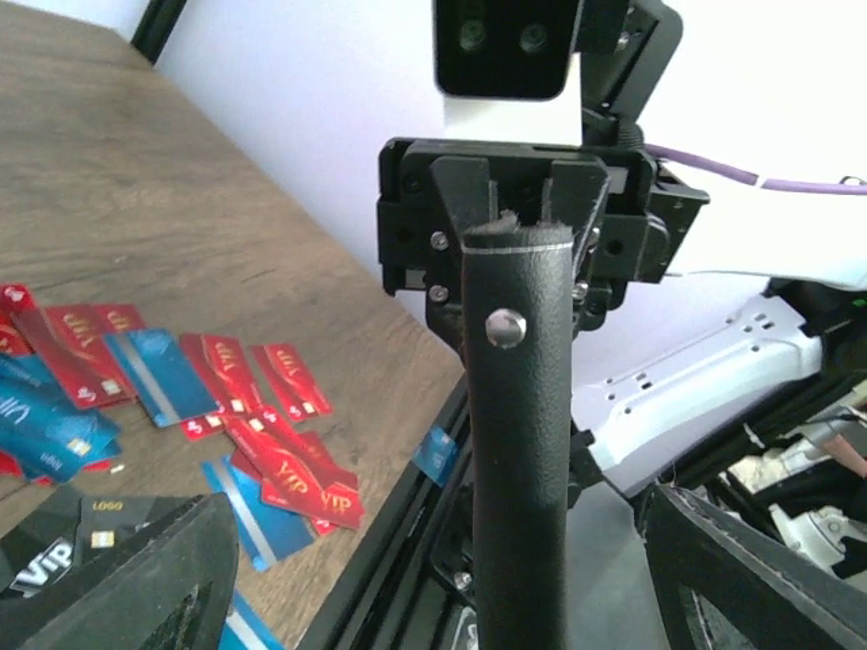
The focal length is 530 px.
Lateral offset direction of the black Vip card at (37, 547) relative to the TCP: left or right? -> left
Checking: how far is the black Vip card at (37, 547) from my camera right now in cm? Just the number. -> 27
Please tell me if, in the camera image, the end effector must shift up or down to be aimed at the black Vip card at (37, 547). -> down
